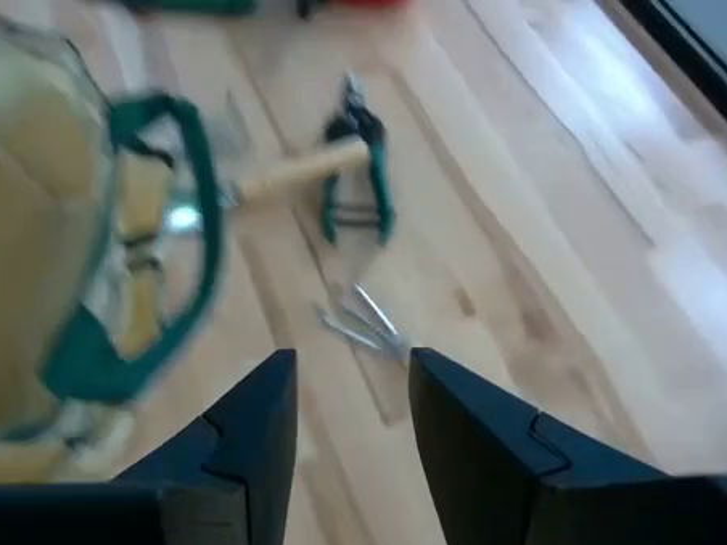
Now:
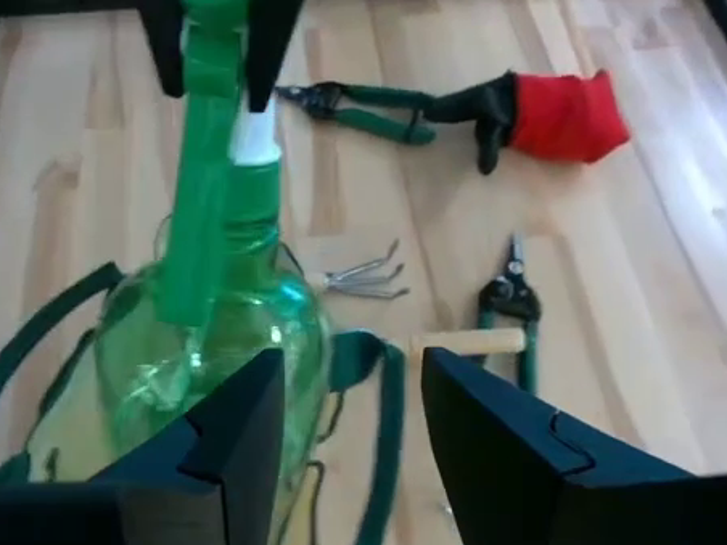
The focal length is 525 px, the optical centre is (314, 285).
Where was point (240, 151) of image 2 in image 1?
out of view
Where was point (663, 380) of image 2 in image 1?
[509, 169]
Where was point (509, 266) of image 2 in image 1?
[349, 99]
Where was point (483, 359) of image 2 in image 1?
[336, 180]
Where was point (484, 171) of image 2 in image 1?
[306, 14]
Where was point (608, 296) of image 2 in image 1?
[447, 109]
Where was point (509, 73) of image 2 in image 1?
out of view
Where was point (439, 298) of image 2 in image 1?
[287, 140]
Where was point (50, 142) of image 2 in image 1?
out of view
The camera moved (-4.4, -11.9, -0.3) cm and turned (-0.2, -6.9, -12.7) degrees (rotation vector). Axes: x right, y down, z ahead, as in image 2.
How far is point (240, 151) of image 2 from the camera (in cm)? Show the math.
Same point in image 1: out of view, so can't triangulate
Depth by eye ≈ 12.4 cm
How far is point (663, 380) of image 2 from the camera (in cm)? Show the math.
Same point in image 1: (509, 169)
Lens distortion: small
Without the rotation = (509, 169) rotated by (0.2, 6.9, 12.7) degrees = (607, 216)
Parallax in y = 216 − 380 = -164 px
Pixels from centre = 216 − 285 = -69 px
Depth = (focal length × move down − pixels from centre × move ahead) / parallax = (525 × (-11.9) − (-69) × (-0.3)) / (-164) = (-6247.5 − 20.7) / (-164) = -6268.2 / (-164) = 38.2 cm
